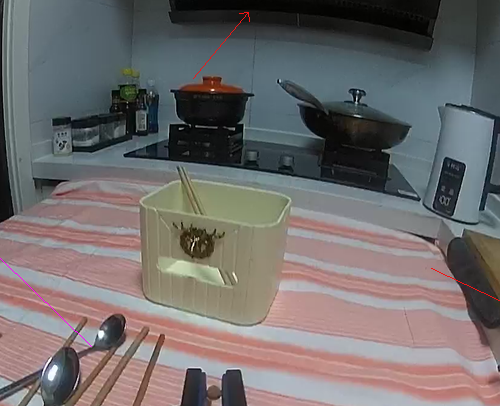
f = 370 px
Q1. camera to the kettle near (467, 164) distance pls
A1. About 681 millimeters.

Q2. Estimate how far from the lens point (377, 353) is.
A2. Roughly 378 millimeters.

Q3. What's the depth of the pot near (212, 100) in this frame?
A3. Approximately 1019 millimeters.

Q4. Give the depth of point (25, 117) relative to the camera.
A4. Estimated at 854 millimeters.

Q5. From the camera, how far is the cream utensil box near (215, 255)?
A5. Close to 394 millimeters.

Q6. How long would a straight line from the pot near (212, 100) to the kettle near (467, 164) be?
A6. About 672 millimeters apart.

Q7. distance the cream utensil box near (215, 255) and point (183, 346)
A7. Somewhere around 102 millimeters.

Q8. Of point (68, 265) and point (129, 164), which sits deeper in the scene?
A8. Point (129, 164) is further.

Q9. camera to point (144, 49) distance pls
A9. About 1342 millimeters.

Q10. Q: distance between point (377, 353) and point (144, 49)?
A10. They're about 1356 millimeters apart.

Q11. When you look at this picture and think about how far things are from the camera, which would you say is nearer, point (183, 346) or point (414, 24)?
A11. Point (183, 346), it seems.

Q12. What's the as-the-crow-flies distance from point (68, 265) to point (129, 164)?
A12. 426 millimeters

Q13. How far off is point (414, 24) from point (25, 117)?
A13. Close to 1189 millimeters.

